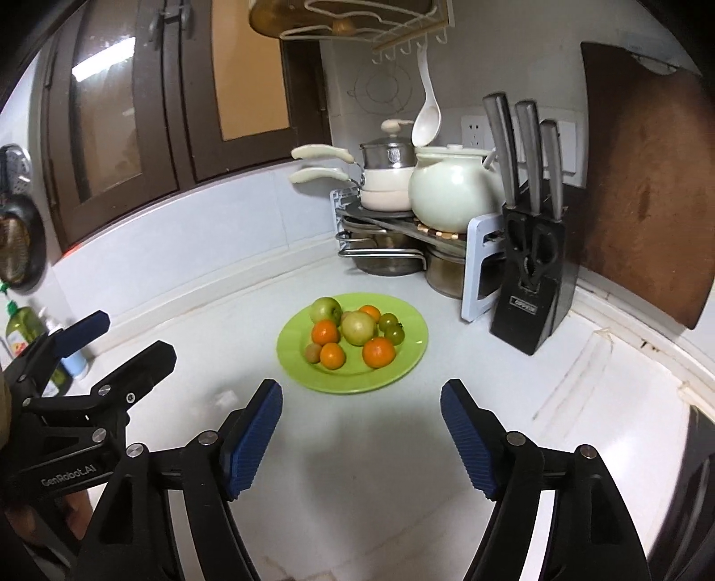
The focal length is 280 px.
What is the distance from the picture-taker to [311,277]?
605mm

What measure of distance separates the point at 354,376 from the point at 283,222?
0.422 metres

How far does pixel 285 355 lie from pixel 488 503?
313 millimetres

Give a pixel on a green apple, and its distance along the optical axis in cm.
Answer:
(325, 309), 41.2 cm

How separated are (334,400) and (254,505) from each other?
159mm

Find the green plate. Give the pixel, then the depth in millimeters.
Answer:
(407,358), 347 millimeters

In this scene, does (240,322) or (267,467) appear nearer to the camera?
(267,467)

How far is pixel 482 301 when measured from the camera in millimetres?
408

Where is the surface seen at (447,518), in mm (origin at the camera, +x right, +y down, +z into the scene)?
(77, 190, 186)

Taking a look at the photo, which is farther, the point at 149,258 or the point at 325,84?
the point at 325,84

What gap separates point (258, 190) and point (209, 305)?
276 millimetres

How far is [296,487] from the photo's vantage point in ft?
0.746

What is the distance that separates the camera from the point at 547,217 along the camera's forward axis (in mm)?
237

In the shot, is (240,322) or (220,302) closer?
(240,322)

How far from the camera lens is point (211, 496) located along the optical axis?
0.166ft

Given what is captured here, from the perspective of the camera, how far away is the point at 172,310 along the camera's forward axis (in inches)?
20.39

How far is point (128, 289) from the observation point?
0.450 meters

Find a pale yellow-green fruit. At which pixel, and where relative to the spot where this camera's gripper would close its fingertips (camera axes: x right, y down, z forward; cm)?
(358, 327), offset (-0.6, -0.9, 24.3)

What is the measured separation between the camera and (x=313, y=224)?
25.29 inches

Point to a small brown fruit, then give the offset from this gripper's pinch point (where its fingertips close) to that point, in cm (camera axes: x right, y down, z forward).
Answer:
(313, 352), offset (-6.6, 2.4, 23.6)

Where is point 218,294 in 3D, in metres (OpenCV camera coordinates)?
(-0.326, -0.030, 0.568)
